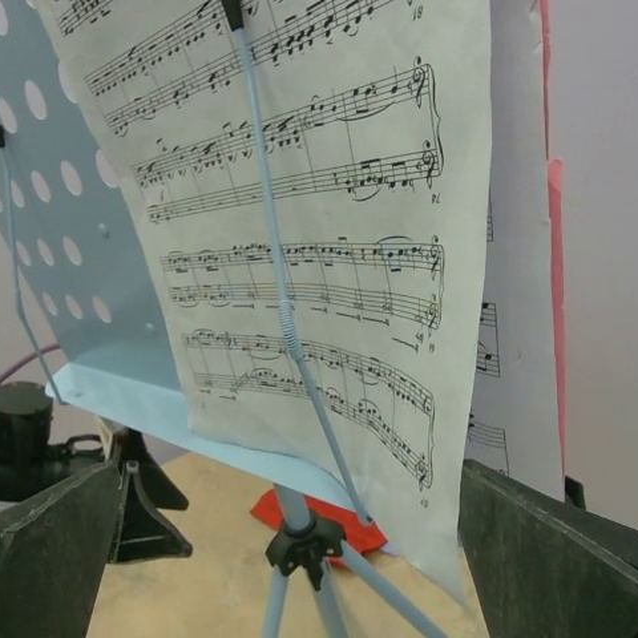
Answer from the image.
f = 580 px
- With focus locked on the tripod leg at (359, 565), does the printed sheet music page at (371, 65) sit behind the focus or in front of the focus?
= in front of the focus
- Counting pixel rows from the top of the image, which of the tripod leg at (359, 565) or the printed sheet music page at (371, 65) has the higher row index?
= the tripod leg
- Discarding the one that sits higher in the picture, which of the printed sheet music page at (371, 65) or the tripod leg at (359, 565) is kept?
= the tripod leg
